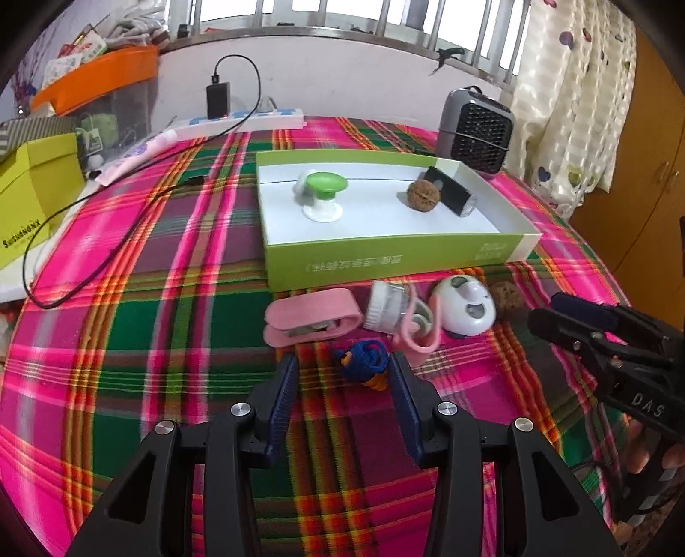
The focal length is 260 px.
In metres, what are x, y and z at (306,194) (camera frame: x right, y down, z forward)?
(-0.032, -0.086, 0.224)

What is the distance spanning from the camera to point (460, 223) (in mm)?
236

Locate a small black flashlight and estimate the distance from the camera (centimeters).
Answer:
(450, 193), 24.3 centimeters

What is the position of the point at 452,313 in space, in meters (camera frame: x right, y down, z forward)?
(0.064, 0.013, 0.144)

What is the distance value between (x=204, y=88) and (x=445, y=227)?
57.8 centimetres

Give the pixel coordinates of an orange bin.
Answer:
(99, 77)

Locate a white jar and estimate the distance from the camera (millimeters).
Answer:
(385, 306), 129 millimeters

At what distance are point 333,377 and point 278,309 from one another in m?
0.04

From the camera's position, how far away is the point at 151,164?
263mm

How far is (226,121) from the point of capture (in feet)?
1.11

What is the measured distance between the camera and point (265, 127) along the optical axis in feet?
1.20

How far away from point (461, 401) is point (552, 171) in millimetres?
832

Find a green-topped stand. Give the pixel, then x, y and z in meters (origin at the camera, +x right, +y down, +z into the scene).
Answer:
(321, 193), at (-0.016, -0.074, 0.190)

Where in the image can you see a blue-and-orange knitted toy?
(364,369)

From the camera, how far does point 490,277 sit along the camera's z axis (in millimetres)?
188

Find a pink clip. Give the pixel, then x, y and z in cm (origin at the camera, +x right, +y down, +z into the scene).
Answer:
(308,319), at (-1.5, 1.3, 12.0)

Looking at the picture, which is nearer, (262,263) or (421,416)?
(421,416)

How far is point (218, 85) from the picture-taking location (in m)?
0.30

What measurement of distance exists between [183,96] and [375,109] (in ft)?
1.50

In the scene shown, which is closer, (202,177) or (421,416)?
(421,416)

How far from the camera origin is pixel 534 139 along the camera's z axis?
53.7 centimetres

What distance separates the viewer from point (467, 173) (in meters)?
0.27

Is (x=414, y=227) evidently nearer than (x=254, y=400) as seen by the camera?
No
